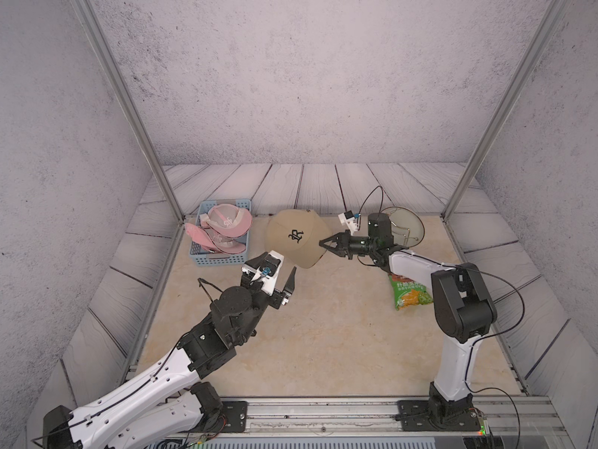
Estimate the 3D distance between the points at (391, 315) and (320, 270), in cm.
28.9
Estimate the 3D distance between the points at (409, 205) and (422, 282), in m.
0.694
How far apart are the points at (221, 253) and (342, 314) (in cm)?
45.2
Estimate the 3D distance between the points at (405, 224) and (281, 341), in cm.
57.7
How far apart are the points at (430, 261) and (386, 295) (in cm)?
39.2
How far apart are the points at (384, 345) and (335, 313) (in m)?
0.178
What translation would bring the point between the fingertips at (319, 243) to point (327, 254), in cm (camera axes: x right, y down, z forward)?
2.7, 3.3, -0.8
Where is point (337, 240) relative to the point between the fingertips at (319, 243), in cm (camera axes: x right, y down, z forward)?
5.4, -1.1, -2.9
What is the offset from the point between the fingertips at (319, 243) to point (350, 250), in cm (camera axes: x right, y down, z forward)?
8.8, 1.9, -5.5
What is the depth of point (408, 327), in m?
0.907
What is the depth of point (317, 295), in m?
0.996
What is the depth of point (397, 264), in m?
0.722
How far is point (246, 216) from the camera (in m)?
1.145
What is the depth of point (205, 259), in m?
1.025
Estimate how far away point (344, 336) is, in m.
0.890
